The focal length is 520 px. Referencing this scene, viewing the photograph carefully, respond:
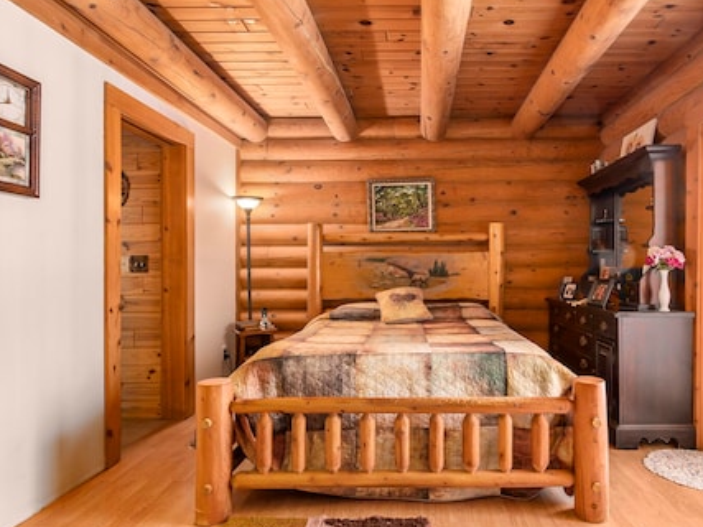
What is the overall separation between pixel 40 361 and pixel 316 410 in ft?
4.31

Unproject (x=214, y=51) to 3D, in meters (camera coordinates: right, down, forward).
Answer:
(-0.85, -1.34, 3.45)

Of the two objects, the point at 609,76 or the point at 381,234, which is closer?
the point at 609,76

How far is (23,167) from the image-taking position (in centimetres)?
244

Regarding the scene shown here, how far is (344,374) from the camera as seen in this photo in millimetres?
2431

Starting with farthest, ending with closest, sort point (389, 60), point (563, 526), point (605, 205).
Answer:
point (605, 205)
point (389, 60)
point (563, 526)

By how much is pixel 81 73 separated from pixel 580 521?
3211mm

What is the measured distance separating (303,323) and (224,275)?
32.0 inches

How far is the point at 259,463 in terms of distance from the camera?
2344 mm

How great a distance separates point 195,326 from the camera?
4129 mm

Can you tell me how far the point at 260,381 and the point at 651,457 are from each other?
2223mm

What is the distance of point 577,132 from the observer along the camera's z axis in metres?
4.52

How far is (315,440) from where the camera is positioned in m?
2.40

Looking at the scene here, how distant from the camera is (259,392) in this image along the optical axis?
2.46 metres

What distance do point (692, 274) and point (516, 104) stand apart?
202 cm

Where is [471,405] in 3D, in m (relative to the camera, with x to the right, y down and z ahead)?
(0.52, 0.61, 2.19)

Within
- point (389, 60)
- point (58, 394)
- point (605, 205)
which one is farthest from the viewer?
point (605, 205)

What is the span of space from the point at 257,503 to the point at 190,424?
61.0 inches

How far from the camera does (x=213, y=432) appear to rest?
226 centimetres

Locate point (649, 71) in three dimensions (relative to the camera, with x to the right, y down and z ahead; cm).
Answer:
(211, -136, 349)

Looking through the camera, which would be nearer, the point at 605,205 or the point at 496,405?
the point at 496,405

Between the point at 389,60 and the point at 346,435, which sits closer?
the point at 346,435

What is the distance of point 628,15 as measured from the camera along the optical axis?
88.6 inches
